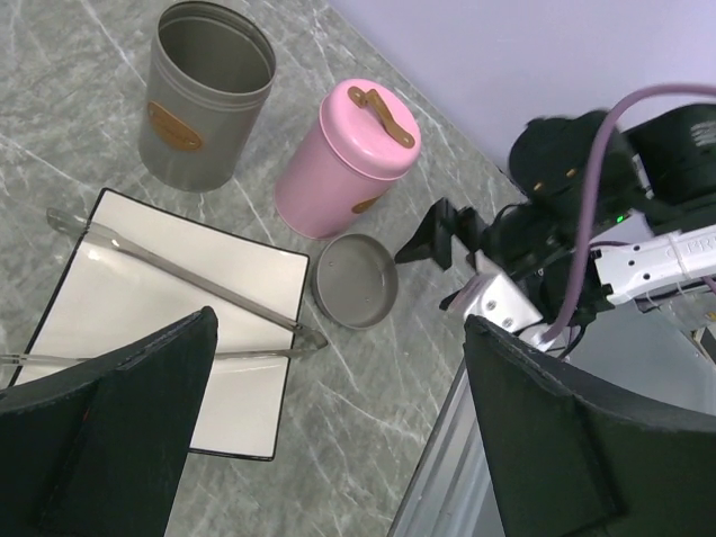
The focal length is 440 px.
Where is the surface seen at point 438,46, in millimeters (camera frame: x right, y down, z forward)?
(137, -377, 746)

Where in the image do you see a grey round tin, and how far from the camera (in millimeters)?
(208, 94), 358 millimeters

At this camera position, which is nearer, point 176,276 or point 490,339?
point 490,339

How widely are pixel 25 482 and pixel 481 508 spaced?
0.540 metres

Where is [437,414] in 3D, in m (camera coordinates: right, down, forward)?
(0.095, 0.176, 0.528)

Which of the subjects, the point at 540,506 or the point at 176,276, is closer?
the point at 540,506

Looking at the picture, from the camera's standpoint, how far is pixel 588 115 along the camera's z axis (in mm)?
299

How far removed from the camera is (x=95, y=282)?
38.8cm

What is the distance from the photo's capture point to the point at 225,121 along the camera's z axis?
1.280 ft

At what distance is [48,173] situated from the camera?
1.368ft

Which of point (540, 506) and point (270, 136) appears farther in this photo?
point (270, 136)

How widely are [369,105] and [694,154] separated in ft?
0.854

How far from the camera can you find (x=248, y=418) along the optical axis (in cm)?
40.2

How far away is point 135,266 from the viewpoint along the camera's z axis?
16.15 inches

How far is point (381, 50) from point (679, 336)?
811 mm

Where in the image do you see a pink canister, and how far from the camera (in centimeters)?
(347,155), 41.1 centimeters

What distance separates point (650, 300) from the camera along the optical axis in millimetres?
835

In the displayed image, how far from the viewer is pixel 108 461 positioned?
0.284 feet

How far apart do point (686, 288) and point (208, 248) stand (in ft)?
2.637
